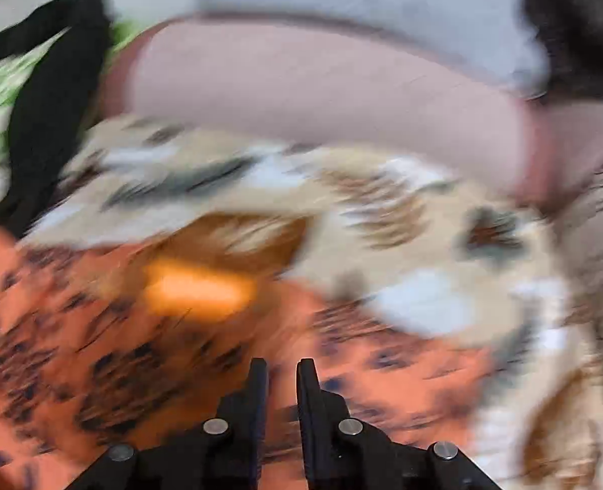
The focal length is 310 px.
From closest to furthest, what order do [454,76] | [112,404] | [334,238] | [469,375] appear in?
[112,404] → [469,375] → [334,238] → [454,76]

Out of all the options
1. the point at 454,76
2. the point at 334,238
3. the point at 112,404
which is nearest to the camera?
the point at 112,404

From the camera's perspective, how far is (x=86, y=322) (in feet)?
0.689

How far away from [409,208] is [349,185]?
0.266 feet

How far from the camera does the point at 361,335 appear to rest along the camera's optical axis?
236 mm

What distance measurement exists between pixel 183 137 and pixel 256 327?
1.007 ft

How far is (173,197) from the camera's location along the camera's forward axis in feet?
1.117

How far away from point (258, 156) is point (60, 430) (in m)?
0.371

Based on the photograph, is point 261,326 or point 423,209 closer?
point 261,326

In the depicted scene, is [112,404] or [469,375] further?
[469,375]

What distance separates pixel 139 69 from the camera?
0.388m

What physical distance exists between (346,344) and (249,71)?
379 mm

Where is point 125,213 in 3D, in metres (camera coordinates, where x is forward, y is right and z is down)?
(0.319, -0.205, -0.042)

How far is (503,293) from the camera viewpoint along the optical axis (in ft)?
1.006

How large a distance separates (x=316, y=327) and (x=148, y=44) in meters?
0.514

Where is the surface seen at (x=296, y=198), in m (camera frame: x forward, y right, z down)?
(0.357, -0.006, -0.054)

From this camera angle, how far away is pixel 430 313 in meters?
0.279

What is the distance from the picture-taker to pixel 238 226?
0.319 metres

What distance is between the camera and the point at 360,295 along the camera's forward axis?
28.4cm

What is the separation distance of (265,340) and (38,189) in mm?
372

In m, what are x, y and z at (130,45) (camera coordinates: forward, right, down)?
(0.409, -0.294, -0.375)

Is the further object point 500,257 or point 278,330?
point 500,257

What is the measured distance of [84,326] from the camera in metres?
0.207
